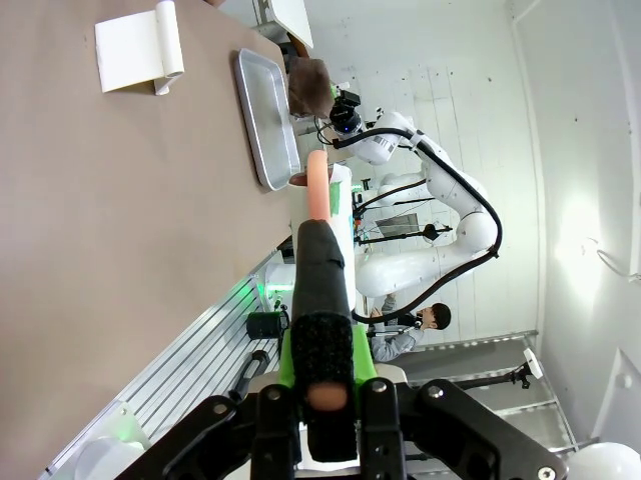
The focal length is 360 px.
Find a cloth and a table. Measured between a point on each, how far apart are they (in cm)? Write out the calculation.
Cloth: pixel (310, 86), depth ~ 79.0 cm
Table: pixel (111, 221), depth ~ 38.2 cm
Offset in the image plane ~ 42.5 cm
Depth offset = 79.0 - 38.2 = 40.8 cm
Straight-line distance = sqrt(offset in the image plane**2 + depth offset**2) = sqrt(42.5**2 + 40.8**2) = 58.9 cm
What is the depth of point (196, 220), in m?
0.56
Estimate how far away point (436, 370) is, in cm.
410.6
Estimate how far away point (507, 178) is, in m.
3.59
